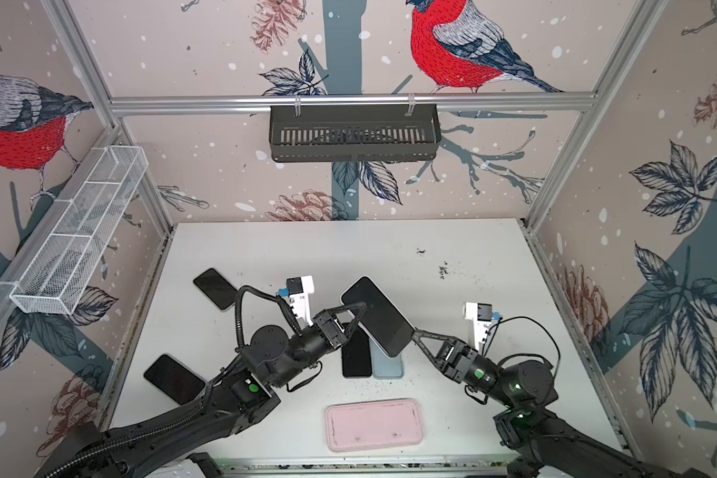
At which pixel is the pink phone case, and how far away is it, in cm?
(389, 423), 80.8 cm
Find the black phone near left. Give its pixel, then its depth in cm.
(171, 371), 92.4 cm
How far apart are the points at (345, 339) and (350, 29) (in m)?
0.697
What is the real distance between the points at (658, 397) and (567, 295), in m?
0.366
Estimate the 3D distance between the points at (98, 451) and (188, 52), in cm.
84.6
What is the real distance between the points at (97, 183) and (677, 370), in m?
1.296
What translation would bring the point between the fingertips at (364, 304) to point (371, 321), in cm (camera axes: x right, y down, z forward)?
1.3, 3.0, 0.5
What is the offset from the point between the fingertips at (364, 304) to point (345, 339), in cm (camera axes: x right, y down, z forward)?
-3.6, 5.2, -4.9
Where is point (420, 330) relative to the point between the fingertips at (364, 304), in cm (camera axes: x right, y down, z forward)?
10.4, 4.8, 0.8
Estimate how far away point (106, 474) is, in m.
0.413
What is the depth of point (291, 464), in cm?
81.4
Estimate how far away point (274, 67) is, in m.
0.933
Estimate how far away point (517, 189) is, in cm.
120.7
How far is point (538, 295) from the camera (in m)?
1.090
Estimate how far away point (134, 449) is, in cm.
45.0
